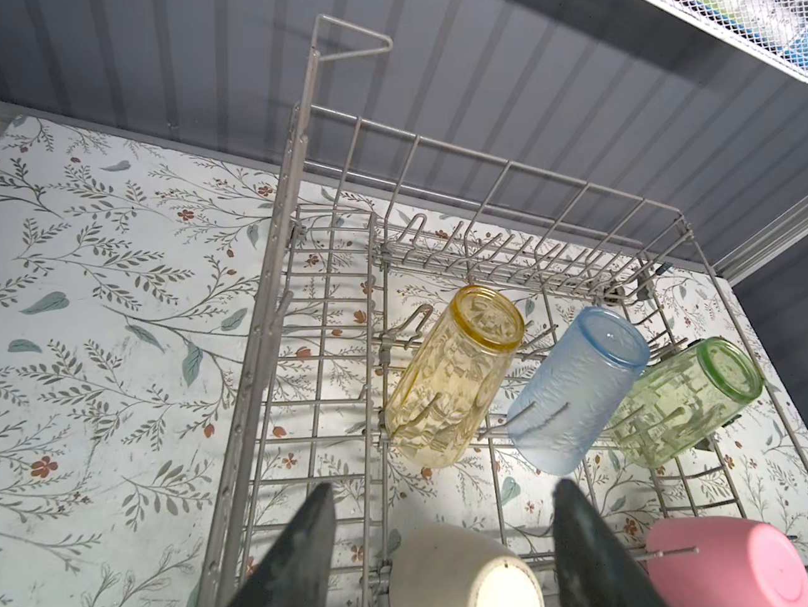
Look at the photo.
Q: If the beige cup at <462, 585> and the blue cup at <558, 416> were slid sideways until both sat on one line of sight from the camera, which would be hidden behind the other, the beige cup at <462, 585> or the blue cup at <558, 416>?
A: the blue cup
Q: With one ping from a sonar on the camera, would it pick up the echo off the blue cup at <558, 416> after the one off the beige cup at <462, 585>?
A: yes
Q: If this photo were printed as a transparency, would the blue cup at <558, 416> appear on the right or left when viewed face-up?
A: right
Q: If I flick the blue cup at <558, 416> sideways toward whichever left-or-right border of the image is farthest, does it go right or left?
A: left
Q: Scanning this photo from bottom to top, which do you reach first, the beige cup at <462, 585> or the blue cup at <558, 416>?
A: the beige cup
